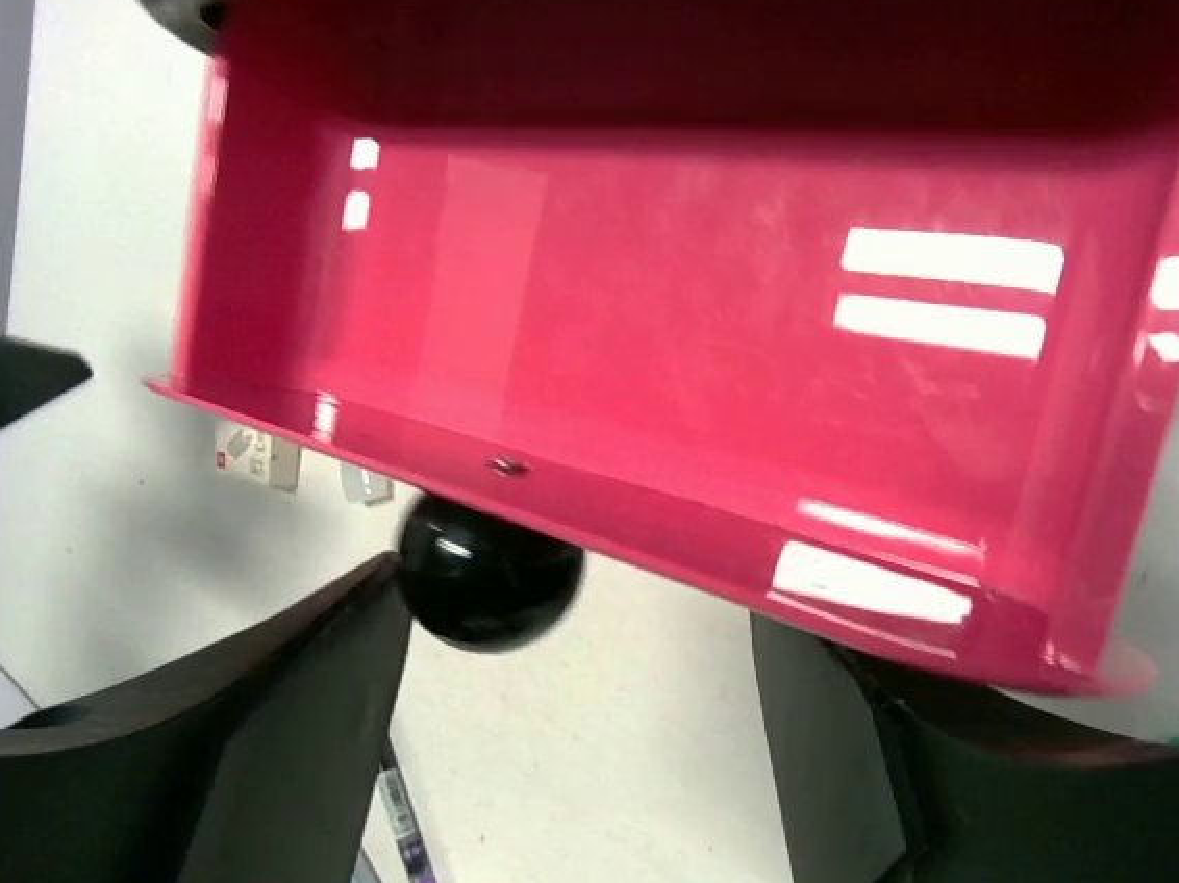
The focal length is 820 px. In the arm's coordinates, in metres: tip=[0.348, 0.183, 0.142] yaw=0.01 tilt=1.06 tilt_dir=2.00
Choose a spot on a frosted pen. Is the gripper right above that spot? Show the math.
Frosted pen: pixel (409, 836)
Going straight down, the gripper lands at: (580, 573)
Error right in the image: about -0.196 m
Error up in the image: about -0.134 m
Image right, in the arm's axes = (cos(yaw), sin(yaw)) = (cos(0.01), sin(0.01)) = (1.000, 0.010)
Image up, in the arm's axes = (-sin(yaw), cos(yaw)) = (-0.010, 1.000)
Move = error right * image right + error up * image up = -0.196 * (1.000, 0.010) + (-0.134) * (-0.010, 1.000) = (-0.195, -0.136) m
Goal = tip + move = (0.348, 0.183) + (-0.195, -0.136) = (0.153, 0.047) m
Distance to move = sqrt((-0.195)^2 + (-0.136)^2) = 0.238 m
Lined up (within 0.02 m)? 0.238 >= 0.02, so no
